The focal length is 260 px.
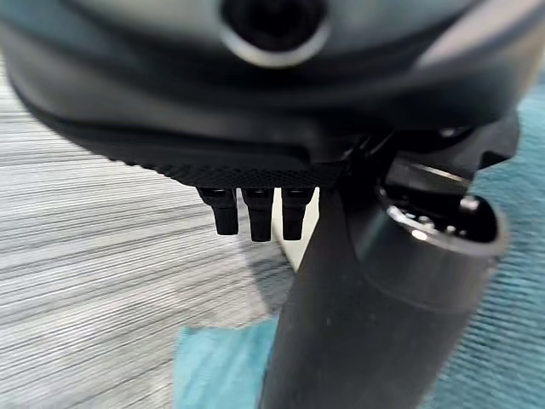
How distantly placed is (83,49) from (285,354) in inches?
4.07

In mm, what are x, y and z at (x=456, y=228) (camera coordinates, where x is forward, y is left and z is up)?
(63, -42, -4)

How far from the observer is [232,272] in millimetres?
388

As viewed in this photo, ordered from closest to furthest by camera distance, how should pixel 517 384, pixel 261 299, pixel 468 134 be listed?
pixel 468 134, pixel 517 384, pixel 261 299

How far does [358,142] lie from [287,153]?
17mm

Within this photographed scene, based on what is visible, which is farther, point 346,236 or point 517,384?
point 517,384

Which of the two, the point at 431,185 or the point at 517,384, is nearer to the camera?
the point at 431,185

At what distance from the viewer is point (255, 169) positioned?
0.249 ft

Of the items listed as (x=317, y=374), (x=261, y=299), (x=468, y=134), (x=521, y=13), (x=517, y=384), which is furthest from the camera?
(x=261, y=299)

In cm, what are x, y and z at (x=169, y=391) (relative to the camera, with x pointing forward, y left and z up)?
(29.9, 13.4, -20.5)

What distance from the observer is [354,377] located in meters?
0.077

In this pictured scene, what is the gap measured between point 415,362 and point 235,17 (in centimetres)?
8.8

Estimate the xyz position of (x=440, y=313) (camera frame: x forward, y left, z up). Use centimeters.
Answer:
(6.2, -3.7, -2.4)

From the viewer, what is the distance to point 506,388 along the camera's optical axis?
10.7 centimetres

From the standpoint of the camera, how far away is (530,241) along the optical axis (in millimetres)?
108

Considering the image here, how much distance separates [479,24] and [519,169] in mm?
104

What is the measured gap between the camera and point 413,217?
6.1 cm

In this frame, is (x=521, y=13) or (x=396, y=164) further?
(x=396, y=164)

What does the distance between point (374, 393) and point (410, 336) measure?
0.024 m

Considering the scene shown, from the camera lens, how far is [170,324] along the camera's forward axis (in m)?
0.329

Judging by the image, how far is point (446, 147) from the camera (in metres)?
0.064

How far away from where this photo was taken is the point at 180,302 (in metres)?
0.345

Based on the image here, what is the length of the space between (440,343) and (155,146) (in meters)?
0.088
